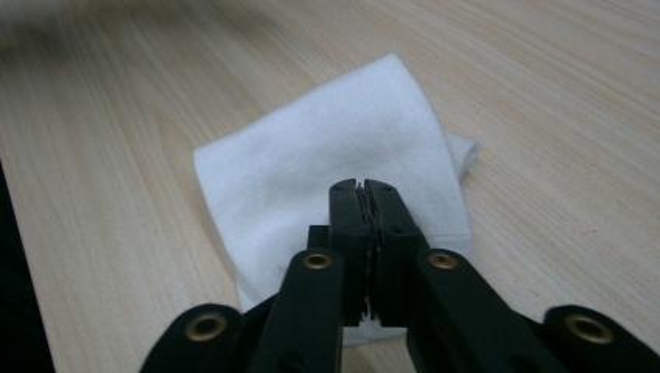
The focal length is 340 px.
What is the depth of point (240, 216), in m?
0.115
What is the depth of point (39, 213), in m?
0.133
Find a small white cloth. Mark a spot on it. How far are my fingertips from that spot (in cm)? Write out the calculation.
Where the fingertips would meet: pixel (356, 206), depth ≈ 11.2 cm
Small white cloth: pixel (358, 131), depth ≈ 11.3 cm
Ahead = object depth - fingertip depth = 11.3 - 11.2 = 0.1 cm
Right of the fingertips ≈ 0.1 cm
Down from the fingertips ≈ -2.5 cm
Distance = √(ahead² + right² + down²) = √(0.1² + 0.1² + (-2.5)²) = 2.5 cm
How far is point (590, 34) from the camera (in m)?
0.154
